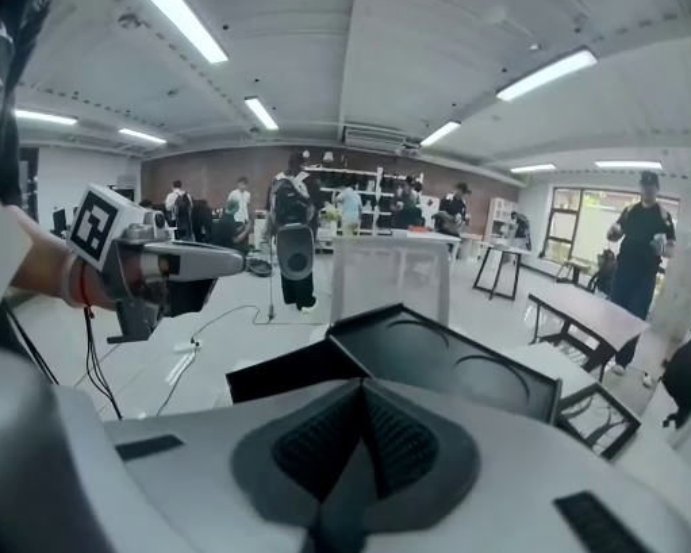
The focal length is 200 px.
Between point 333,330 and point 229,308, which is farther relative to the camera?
point 229,308

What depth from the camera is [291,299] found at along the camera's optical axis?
7.778 feet

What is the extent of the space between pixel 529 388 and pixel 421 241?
663mm

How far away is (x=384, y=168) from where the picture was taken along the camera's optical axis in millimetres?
4345

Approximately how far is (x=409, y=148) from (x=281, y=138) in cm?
296.2

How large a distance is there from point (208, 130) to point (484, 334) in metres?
6.54

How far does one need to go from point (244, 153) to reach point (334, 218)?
3710 mm

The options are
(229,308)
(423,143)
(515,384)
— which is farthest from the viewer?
(423,143)

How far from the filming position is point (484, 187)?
4.44 metres

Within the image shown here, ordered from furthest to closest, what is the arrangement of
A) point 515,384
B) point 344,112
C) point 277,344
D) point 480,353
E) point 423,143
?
point 423,143 > point 344,112 > point 277,344 > point 480,353 > point 515,384

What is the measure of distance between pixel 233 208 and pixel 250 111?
1.96 metres

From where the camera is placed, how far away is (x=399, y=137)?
12.620 ft

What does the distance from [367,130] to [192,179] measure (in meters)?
4.43

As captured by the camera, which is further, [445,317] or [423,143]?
[423,143]

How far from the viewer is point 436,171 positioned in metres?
4.37

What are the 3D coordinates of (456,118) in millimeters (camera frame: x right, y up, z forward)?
(1877, 2810, 2721)

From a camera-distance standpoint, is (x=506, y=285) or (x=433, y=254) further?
(x=506, y=285)

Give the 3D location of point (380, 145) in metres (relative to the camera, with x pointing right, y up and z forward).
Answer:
(0.743, 2.981, 4.094)

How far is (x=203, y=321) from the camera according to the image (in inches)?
74.80

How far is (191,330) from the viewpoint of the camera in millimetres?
1729

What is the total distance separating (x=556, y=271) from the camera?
3.55m

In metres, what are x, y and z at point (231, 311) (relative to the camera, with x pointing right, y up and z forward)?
(-1.264, -0.384, 2.118)

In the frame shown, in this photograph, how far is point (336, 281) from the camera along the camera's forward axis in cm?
72.8
